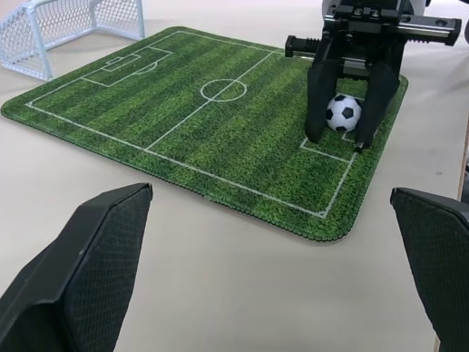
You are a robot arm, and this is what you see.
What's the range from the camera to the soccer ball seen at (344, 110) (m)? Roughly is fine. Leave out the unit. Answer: 0.21
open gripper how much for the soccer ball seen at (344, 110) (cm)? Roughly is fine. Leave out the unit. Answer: 2
